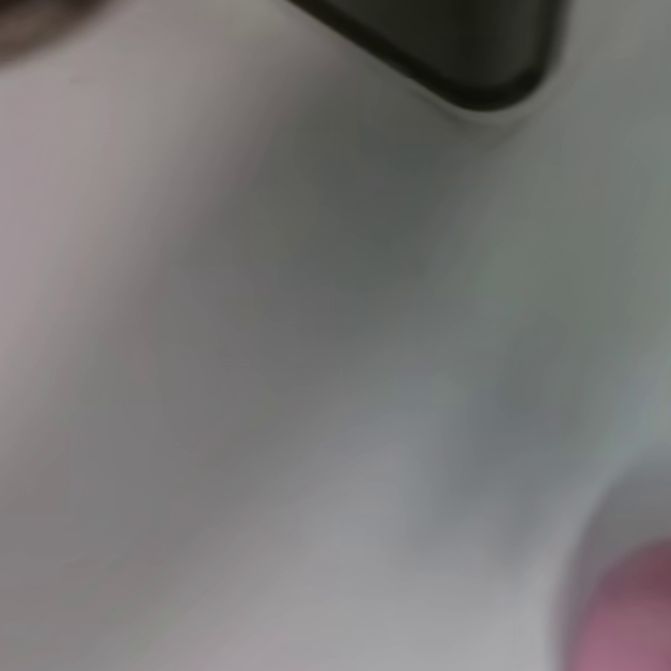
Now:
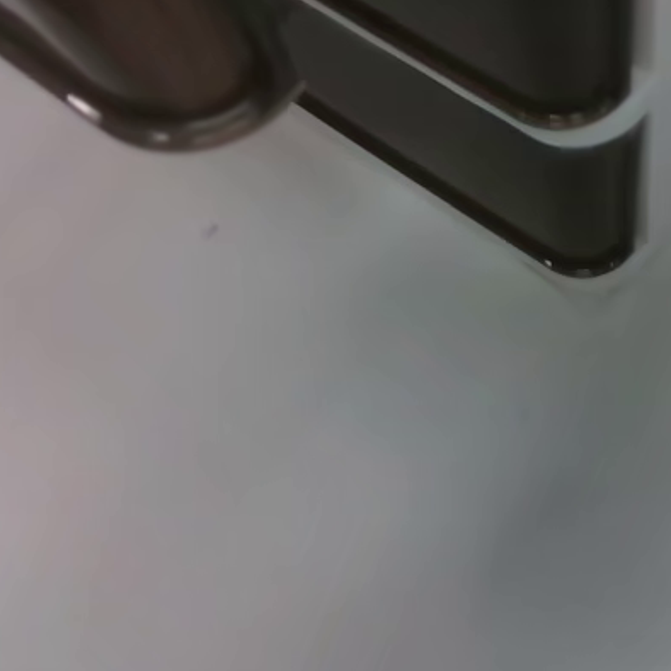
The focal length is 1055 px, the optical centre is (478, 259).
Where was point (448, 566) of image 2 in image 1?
[346, 436]
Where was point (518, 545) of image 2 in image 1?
[422, 410]
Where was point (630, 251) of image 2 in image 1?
[543, 81]
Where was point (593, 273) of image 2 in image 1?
[500, 105]
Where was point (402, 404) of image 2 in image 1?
[283, 261]
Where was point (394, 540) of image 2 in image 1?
[283, 412]
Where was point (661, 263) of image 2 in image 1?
[574, 90]
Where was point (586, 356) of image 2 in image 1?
[492, 200]
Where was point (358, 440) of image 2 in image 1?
[234, 304]
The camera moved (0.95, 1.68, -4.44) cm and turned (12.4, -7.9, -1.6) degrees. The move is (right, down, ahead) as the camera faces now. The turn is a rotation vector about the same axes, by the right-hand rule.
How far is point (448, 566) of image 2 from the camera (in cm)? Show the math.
Match in image 1: (346, 436)
Lens distortion: small
With the camera's turn undone = (346, 436) rotated by (-12.4, 7.9, 1.6) degrees = (481, 679)
Shift in y = 679 - 566 = 113 px
Pixels from centre = 679 - 259 = 420 px
Depth = (focal length × move down - pixels from centre × move ahead) / shift = (1055 × 1.68 - 420 × (-4.44)) / 113 = (1772.4 - (-1864.8)) / 113 = 3637.2 / 113 = 32.2 cm
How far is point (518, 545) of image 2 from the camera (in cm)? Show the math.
Match in image 1: (422, 410)
Lens distortion: small
With the camera's turn undone = (422, 410) rotated by (-12.4, 7.9, 1.6) degrees = (561, 656)
Shift in y = 656 - 545 = 111 px
Pixels from centre = 656 - 259 = 397 px
Depth = (focal length × move down - pixels from centre × move ahead) / shift = (1055 × 1.68 - 397 × (-4.44)) / 111 = (1772.4 - (-1762.68)) / 111 = 3535.08 / 111 = 31.8 cm
